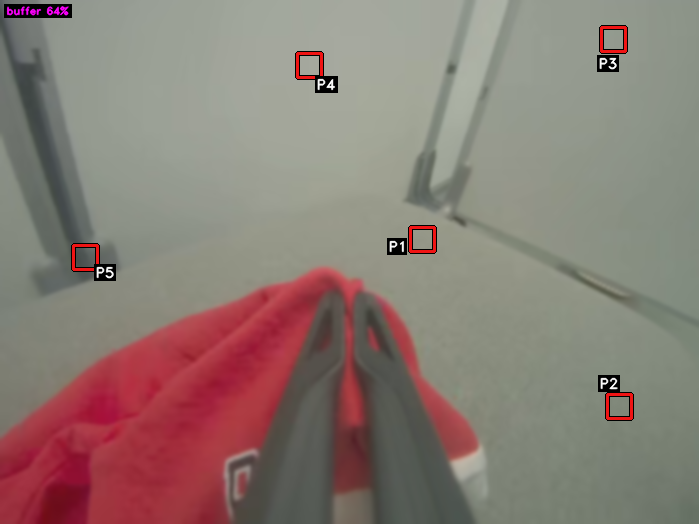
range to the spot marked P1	466 millimeters
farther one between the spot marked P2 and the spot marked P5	the spot marked P5
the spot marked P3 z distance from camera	810 millimeters
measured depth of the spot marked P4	729 millimeters
